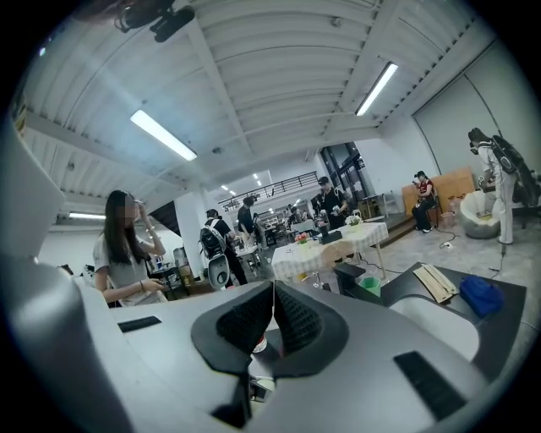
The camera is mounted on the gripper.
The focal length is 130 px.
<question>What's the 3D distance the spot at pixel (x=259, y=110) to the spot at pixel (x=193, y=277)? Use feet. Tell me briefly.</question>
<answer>Estimated: 13.6 feet.</answer>
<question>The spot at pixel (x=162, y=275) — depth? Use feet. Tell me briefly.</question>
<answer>8.3 feet or so.</answer>
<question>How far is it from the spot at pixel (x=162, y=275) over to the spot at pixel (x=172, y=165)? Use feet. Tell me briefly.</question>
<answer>Somewhere around 8.8 feet.</answer>
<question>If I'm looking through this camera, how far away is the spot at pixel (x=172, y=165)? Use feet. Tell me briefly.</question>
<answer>Around 7.1 feet.</answer>
